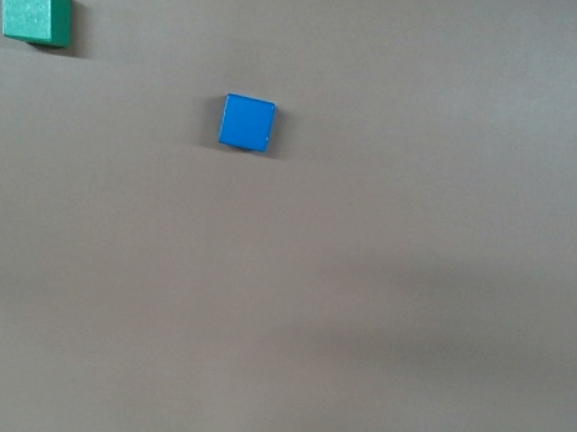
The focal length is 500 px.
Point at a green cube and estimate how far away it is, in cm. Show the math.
Location: (35, 9)
Edges: (3, 9), (71, 19)
Size in pixels = sqrt((71 - 3)^2 + (19 - 9)^2) = 69 px
Physical size: about 6.4 cm
Depth = focal length * physical size / size in pixels = 500 * 6.4 / 69 = 46.4 cm
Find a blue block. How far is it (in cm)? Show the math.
Location: (247, 117)
Edges: (241, 148), (251, 98)
Size in pixels = sqrt((251 - 241)^2 + (148 - 98)^2) = 51 px
Physical size: about 4.9 cm
Depth = focal length * physical size / size in pixels = 500 * 4.9 / 51 = 48.0 cm
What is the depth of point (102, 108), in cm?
55.1
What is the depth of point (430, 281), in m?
0.61
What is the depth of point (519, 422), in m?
0.66
